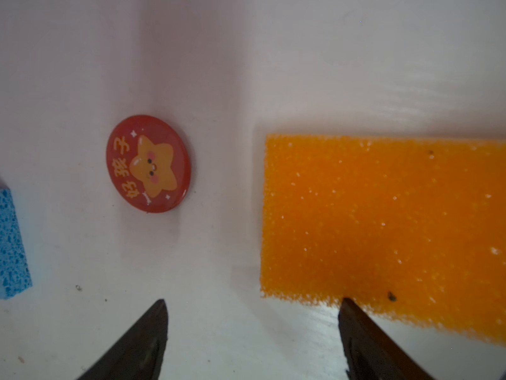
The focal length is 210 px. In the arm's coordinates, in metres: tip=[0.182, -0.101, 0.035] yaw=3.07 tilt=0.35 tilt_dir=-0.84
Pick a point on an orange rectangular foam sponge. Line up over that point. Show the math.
Orange rectangular foam sponge: pixel (423, 228)
Spot straight below the gripper: (260, 274)
Offset right in the image ~ 0.066 m
Offset up in the image ~ 0.038 m
Image right, in the arm's axes = (cos(yaw), sin(yaw)) = (cos(3.07), sin(3.07)) = (-0.997, 0.072)
Image up, in the arm's axes = (-sin(yaw), cos(yaw)) = (-0.072, -0.997)
Move = offset right * image right + offset up * image up = 0.066 * (-0.997, 0.072) + 0.038 * (-0.072, -0.997) = (-0.069, -0.033) m
New position = tip + move = (0.182, -0.101) + (-0.069, -0.033) = (0.113, -0.134) m
Length of the move = sqrt((-0.069)**2 + (-0.033)**2) = 0.076 m
Lined up before moving (within 0.02 m)? 0.076 >= 0.02, so no
